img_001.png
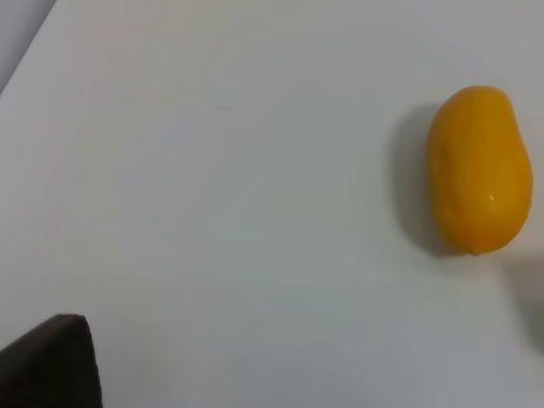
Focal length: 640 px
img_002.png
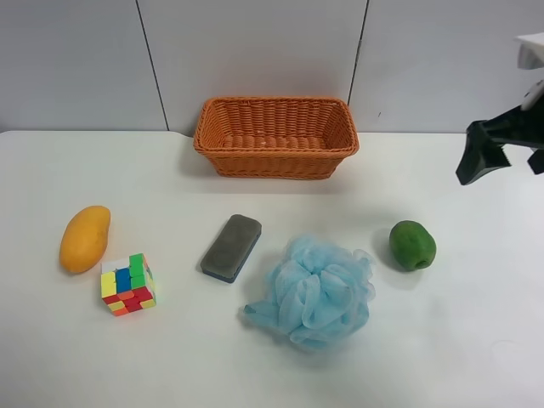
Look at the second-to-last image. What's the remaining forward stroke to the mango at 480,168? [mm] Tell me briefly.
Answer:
Approx. 144 mm.
